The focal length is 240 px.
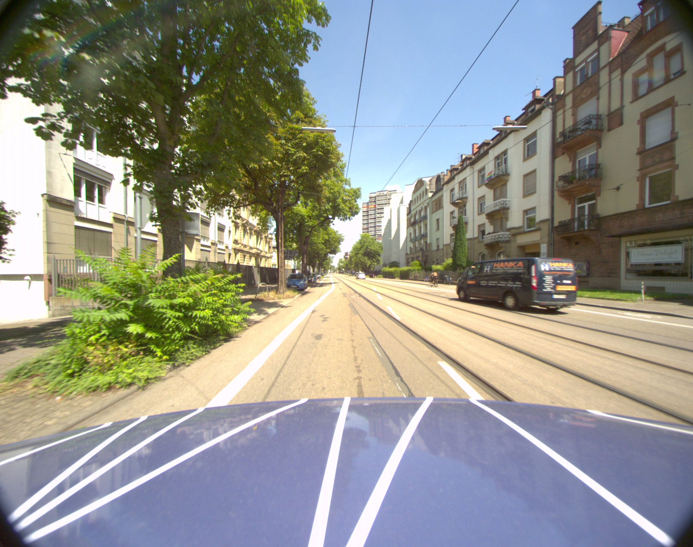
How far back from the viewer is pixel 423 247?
45.4 m

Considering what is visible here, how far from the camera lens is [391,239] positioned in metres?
74.7

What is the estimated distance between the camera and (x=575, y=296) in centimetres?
706

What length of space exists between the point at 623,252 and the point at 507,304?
515 inches

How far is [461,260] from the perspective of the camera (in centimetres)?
2563

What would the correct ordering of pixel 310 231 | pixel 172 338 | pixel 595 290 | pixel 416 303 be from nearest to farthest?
pixel 172 338
pixel 595 290
pixel 416 303
pixel 310 231

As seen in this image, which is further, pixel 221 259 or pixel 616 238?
pixel 221 259

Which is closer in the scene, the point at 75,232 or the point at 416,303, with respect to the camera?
the point at 416,303

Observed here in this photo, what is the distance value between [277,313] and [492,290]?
351 inches

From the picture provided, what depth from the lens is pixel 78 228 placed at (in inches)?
498

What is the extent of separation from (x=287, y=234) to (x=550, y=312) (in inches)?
981

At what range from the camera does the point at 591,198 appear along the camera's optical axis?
17.9 meters

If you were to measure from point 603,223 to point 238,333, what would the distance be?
2368 cm

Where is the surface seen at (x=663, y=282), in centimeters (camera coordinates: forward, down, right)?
(1386, 37, 1798)

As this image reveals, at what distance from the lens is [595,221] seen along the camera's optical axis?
17.4 m

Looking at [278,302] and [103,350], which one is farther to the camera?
[278,302]

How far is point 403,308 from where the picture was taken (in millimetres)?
8924

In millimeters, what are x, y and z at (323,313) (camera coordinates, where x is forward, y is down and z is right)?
(9669, 1481, -964)

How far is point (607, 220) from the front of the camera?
656 inches

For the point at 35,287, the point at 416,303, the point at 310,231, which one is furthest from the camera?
the point at 310,231

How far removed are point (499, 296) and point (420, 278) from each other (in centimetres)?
2176

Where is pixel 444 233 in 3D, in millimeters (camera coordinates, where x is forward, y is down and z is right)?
(40054, -7060, 15886)

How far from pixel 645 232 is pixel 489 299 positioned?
1216 centimetres
